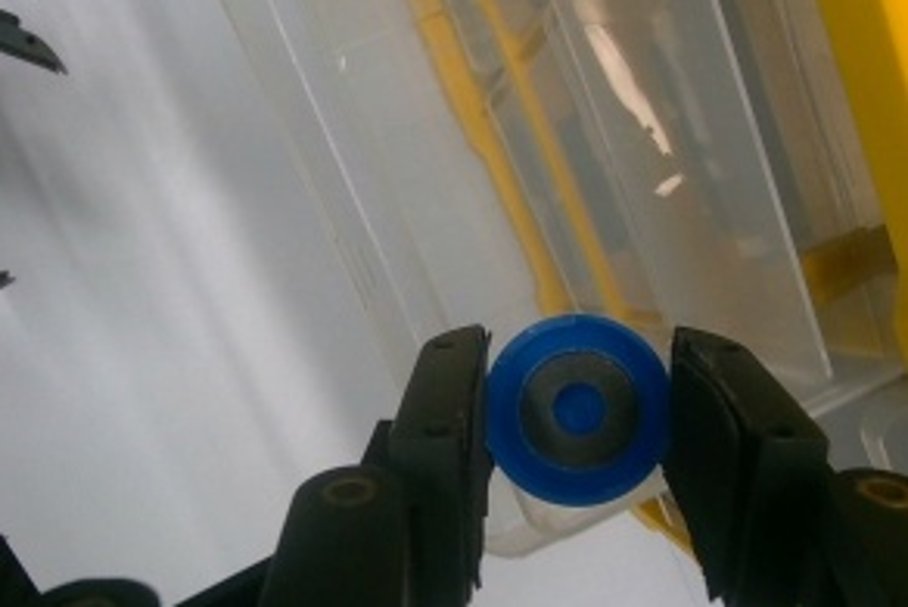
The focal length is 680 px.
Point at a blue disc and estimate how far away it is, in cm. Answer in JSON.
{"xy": [576, 375], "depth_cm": 9.0}
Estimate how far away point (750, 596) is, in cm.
8.0
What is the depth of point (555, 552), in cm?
44.3
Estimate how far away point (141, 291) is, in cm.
37.0
